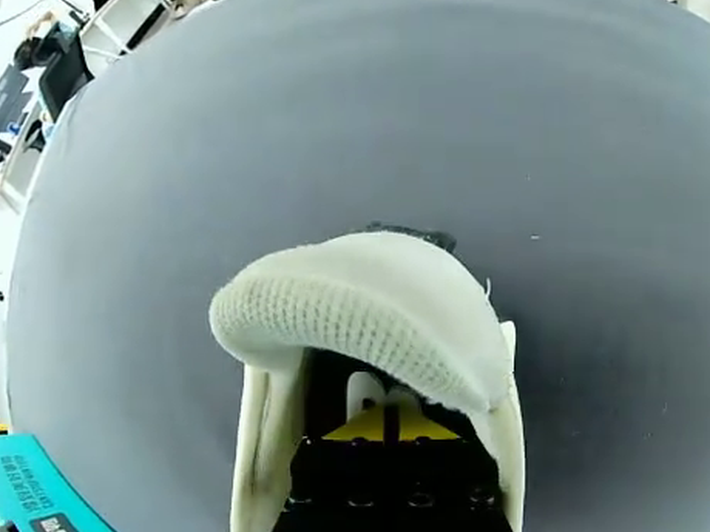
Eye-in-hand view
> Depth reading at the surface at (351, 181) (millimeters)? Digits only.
179
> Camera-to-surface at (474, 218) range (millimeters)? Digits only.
155
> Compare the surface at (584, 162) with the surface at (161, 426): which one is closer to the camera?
surface at (584, 162)
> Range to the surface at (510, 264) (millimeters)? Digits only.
145
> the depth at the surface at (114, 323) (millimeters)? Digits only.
216
